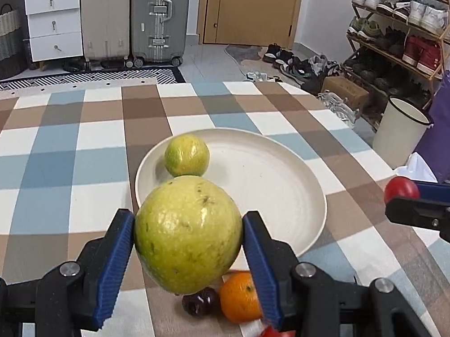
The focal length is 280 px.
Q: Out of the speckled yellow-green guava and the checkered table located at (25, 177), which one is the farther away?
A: The checkered table.
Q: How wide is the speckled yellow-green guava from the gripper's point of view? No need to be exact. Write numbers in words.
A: Forty-six millimetres.
